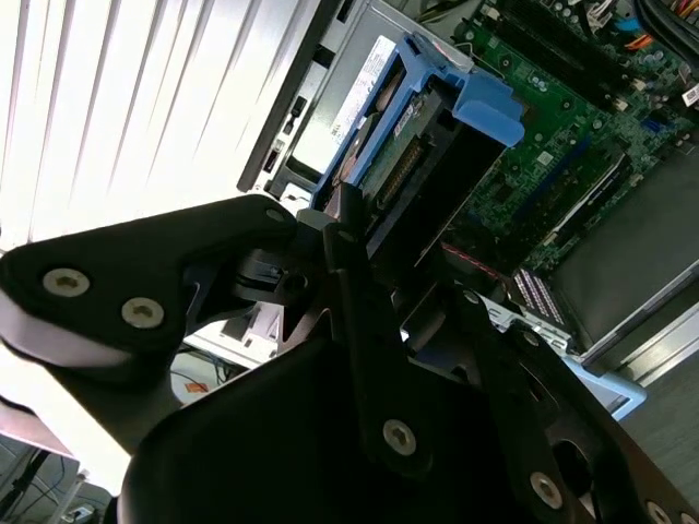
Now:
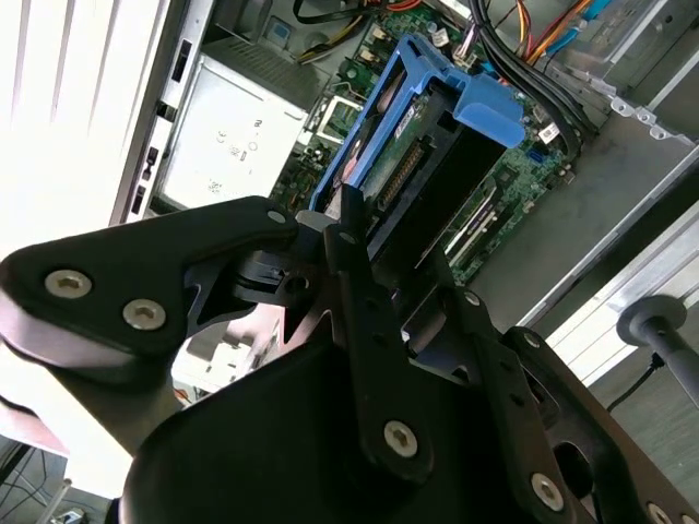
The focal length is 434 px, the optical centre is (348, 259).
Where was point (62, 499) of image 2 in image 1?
[75, 495]
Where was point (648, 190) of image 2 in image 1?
out of view
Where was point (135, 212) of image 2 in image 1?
[268, 170]
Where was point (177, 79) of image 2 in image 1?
[341, 19]
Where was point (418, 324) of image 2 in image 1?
moved
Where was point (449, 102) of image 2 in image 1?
moved
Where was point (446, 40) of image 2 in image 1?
out of view
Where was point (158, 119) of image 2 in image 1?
[313, 65]
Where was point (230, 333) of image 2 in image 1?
hidden
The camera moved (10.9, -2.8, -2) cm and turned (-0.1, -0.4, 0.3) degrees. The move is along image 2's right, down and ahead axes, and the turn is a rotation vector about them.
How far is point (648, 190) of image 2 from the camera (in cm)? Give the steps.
Match in image 1: out of view, so can't triangulate
Depth by eye ≈ 30.4 cm
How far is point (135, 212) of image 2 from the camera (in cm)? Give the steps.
Match in image 1: (268, 170)
Lens distortion: small
Corrected for the turn = (268, 170) rotated by (0.1, 0.4, -0.3) degrees = (271, 170)
Shift in x = 271 - 135 = 136 px
Pixels from centre = 271 - 348 = -77 px
Depth = (focal length × move right - pixels from centre × move ahead) / shift = (434 × 10.9 - (-77) × (-2)) / 136 = (4730.6 - 154) / 136 = 4576.6 / 136 = 33.7 cm
